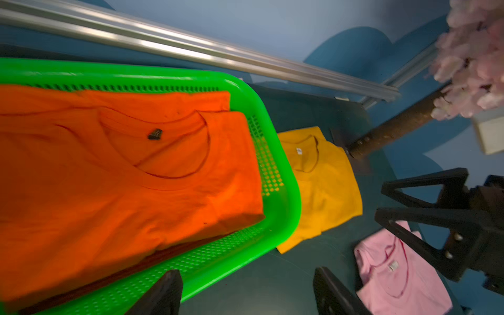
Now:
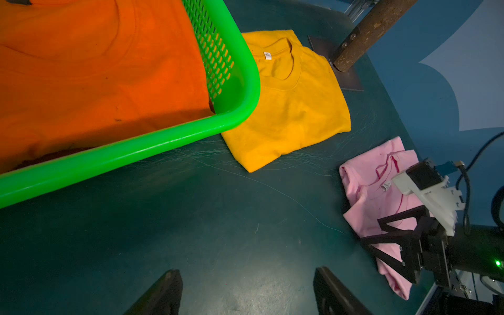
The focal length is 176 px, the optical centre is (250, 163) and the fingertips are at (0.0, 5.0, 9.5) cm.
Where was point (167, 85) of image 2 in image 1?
[235, 193]
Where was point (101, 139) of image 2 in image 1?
[195, 237]
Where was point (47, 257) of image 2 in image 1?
out of view
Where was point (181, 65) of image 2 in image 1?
[245, 177]
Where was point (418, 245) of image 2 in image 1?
out of view
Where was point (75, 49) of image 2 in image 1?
[181, 168]
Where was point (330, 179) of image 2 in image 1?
[344, 259]
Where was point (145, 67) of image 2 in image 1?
[222, 179]
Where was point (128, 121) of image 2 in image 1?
[211, 223]
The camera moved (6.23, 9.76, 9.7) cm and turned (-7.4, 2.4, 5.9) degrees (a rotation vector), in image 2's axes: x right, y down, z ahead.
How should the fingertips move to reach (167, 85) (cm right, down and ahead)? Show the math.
In image 1: (235, 193)
Lens distortion: small, but non-square pixels can throw off triangulation
Estimated depth ≈ 20.9 cm
Right of the camera ≈ -9.8 cm
Down from the camera ≈ -8.6 cm
From the fingertips = (right, down, depth) - fingertips = (-9.8, -8.6, 20.9) - (0.0, 5.0, 9.5) = (-9.8, -13.6, 11.4) cm
Between the fingers? no
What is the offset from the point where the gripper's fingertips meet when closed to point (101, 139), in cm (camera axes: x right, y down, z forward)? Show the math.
In image 1: (195, 237)
Lens distortion: small
Without the rotation = (195, 237) rotated by (7.4, -2.4, -5.9) degrees = (196, 218)
Parallax in x = 196 - 101 = 95 px
Pixels from centre = 196 - 250 = -54 px
Depth = (focal length · move right - pixels from centre · move ahead) / parallax = (176 · 6.23 - (-54) · 9.7) / 95 = (1096.48 - (-523.8)) / 95 = 1620.28 / 95 = 17.1 cm
Right of the camera ≈ -14.4 cm
Down from the camera ≈ -2.2 cm
From the fingertips = (right, down, depth) - fingertips = (-14.4, -2.2, 17.1) - (0.0, 5.0, 9.5) = (-14.4, -7.2, 7.6) cm
Between the fingers? no
